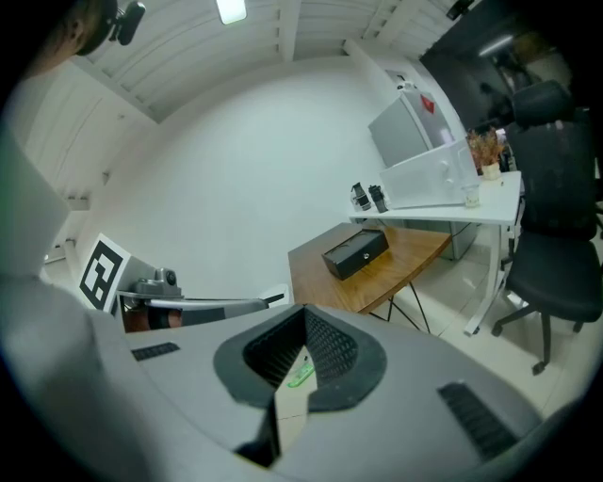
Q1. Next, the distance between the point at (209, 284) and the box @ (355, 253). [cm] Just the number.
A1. 140.1

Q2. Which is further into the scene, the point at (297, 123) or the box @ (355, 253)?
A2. point at (297, 123)

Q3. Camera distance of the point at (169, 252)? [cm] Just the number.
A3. 114.8

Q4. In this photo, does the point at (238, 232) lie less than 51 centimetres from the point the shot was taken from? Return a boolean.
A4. false

